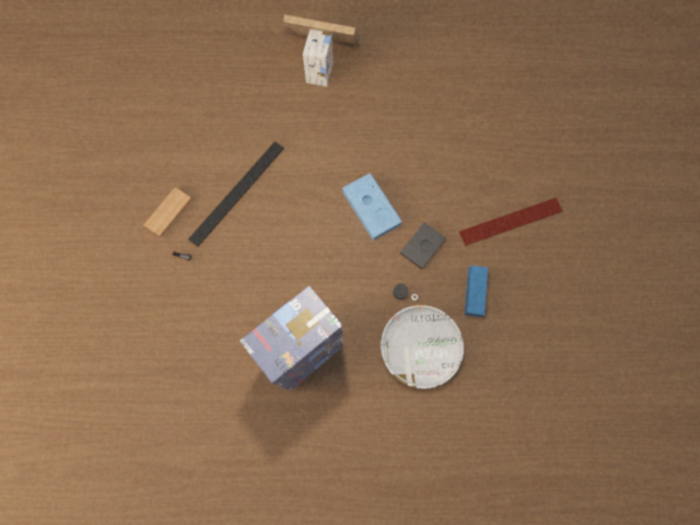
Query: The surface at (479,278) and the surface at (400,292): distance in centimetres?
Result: Around 14.1 cm
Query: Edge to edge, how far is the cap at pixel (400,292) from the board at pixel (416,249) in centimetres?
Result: Around 4.4 cm
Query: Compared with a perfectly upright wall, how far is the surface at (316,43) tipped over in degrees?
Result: Around 90 degrees
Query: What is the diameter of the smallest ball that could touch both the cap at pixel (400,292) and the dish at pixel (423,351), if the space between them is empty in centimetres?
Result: Around 2.0 cm
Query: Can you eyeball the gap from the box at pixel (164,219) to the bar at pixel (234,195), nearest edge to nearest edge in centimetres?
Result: Around 4.3 cm
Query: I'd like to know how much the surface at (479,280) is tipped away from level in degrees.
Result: Around 0 degrees
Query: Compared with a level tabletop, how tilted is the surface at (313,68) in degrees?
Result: Around 90 degrees
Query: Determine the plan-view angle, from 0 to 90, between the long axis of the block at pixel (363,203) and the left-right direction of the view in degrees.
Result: Around 59 degrees
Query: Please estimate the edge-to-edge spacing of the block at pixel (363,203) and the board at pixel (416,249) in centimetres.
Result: Around 3.1 cm
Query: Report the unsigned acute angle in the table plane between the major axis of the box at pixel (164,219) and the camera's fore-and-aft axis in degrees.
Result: Around 32 degrees
